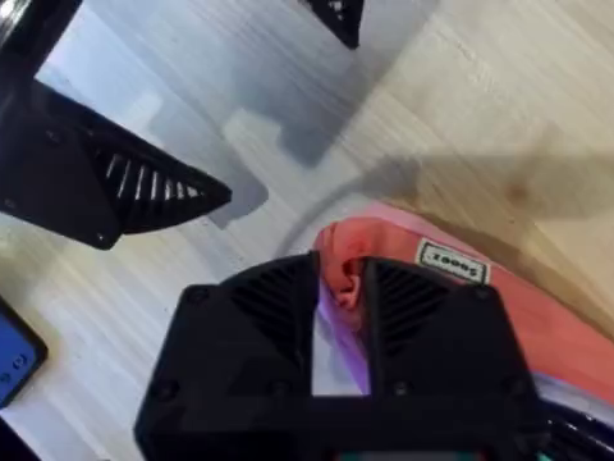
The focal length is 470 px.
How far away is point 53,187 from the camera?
189 mm

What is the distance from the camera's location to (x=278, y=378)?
4.37 inches

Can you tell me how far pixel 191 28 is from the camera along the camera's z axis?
291 millimetres

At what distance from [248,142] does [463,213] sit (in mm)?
136

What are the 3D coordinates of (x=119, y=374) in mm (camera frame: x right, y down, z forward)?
(-129, 99, 333)

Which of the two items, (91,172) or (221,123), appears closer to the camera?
(91,172)

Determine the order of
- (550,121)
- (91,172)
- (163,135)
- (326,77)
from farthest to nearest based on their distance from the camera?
(163,135)
(326,77)
(550,121)
(91,172)

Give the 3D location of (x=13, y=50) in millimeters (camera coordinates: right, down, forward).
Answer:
(-96, -59, 158)

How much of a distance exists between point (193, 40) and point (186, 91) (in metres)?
0.031

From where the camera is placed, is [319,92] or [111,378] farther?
[111,378]

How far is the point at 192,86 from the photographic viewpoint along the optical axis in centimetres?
29.5

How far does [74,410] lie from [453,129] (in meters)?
0.321

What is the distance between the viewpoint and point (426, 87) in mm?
262

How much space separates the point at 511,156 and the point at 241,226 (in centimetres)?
16.6

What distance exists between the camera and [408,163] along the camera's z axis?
269 millimetres

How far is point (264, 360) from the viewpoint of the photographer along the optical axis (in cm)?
11.6

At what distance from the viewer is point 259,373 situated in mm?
113

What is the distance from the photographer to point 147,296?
1.052 feet

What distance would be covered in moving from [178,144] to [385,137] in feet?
0.431

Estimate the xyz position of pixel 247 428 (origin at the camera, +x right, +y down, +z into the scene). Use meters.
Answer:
(-0.012, 0.040, 0.097)

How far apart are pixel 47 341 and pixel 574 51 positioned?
0.385m

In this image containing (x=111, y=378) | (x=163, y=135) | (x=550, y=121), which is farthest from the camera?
(x=111, y=378)
